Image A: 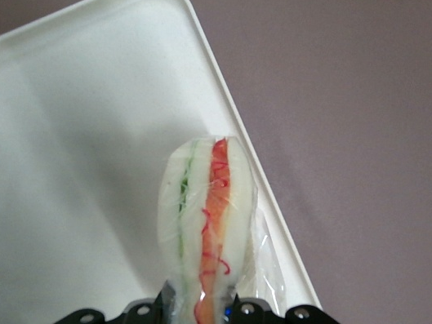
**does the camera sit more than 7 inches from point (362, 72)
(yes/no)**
Yes.

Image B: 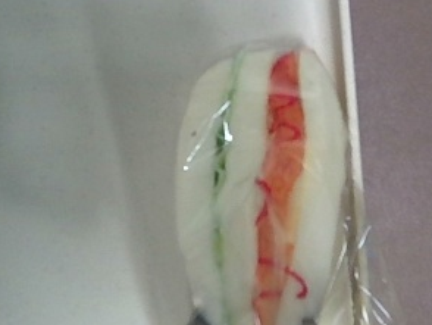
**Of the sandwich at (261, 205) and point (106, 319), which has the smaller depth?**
The sandwich at (261, 205).

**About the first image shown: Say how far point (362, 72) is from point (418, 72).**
Around 1.9 inches.

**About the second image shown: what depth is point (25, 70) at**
Around 7.9 inches.

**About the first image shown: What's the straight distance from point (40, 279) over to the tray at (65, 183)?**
Around 3.2 inches.

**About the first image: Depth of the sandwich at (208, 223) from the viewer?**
Around 5.9 inches.

